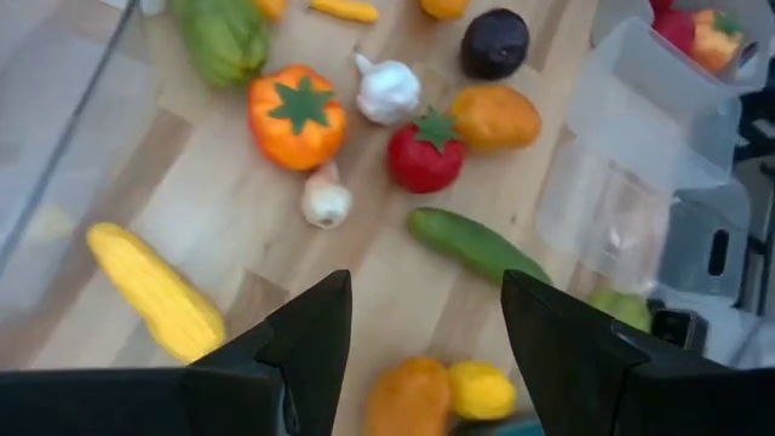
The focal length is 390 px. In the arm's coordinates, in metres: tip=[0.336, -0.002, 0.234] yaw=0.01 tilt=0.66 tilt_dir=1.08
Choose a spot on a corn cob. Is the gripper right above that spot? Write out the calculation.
Corn cob: pixel (158, 292)
Where the gripper would land: (304, 304)
Gap right in the picture ≈ -0.104 m
Gap up in the picture ≈ 0.007 m
Picture right, in the arm's axes = (cos(yaw), sin(yaw)) = (cos(0.01), sin(0.01)) = (1.000, 0.010)
Picture up, in the arm's axes = (-sin(yaw), cos(yaw)) = (-0.010, 1.000)
Move = gap right × picture right + gap up × picture up = -0.104 × (1.000, 0.010) + 0.007 × (-0.010, 1.000) = (-0.104, 0.006) m
Target = tip + move = (0.336, -0.002) + (-0.104, 0.006) = (0.232, 0.004) m
Length of the move = √((-0.104)² + 0.006²) = 0.104 m
Lined up (within 0.02 m)? 0.104 ≥ 0.02, so no
